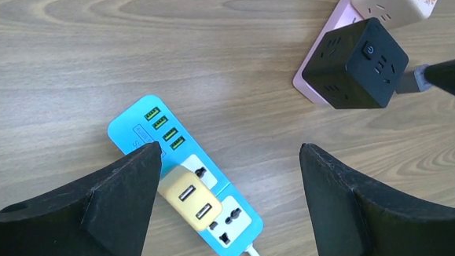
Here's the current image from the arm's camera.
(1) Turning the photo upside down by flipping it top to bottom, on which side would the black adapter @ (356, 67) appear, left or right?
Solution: right
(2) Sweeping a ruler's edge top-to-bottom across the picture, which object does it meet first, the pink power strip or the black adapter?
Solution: the pink power strip
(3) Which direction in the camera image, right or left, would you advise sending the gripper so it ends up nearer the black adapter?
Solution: right
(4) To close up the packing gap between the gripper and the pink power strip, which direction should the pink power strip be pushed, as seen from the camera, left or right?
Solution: left
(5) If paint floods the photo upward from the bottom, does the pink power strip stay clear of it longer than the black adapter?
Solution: yes
